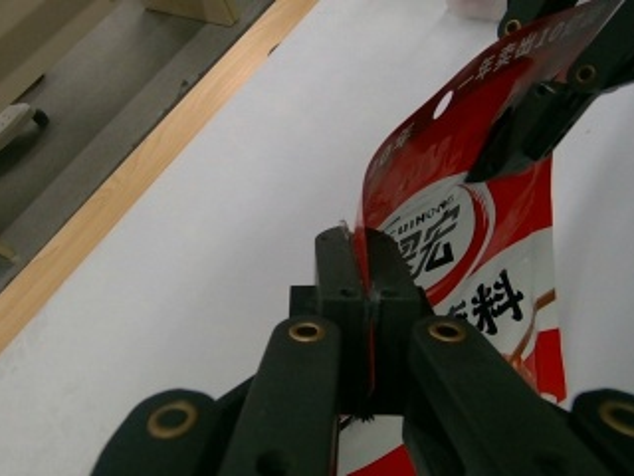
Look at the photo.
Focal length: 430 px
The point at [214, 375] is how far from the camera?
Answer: about 31.1 centimeters
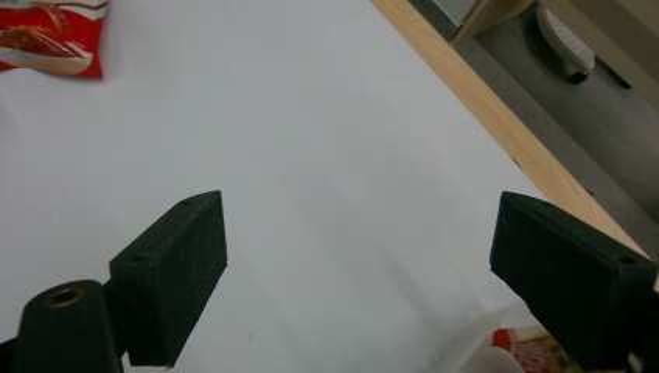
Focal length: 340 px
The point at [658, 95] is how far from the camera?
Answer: about 106.4 centimeters
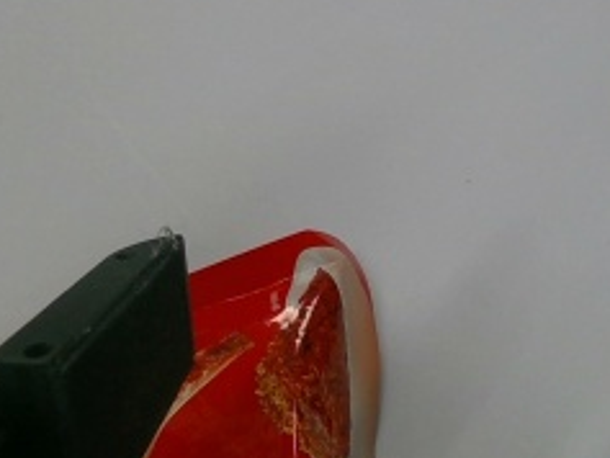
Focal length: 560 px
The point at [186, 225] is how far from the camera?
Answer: about 18.2 centimeters
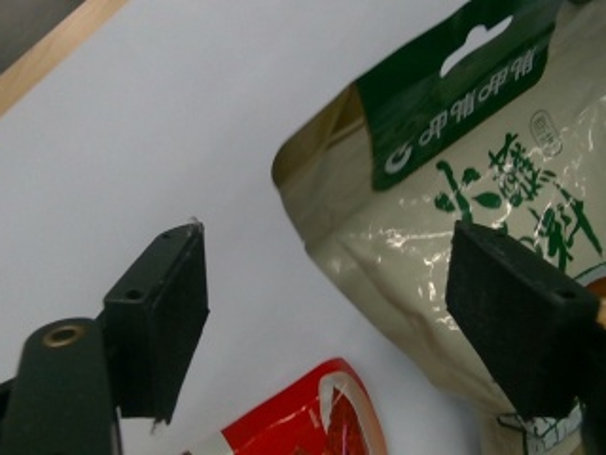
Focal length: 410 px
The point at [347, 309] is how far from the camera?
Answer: about 20.1 centimeters
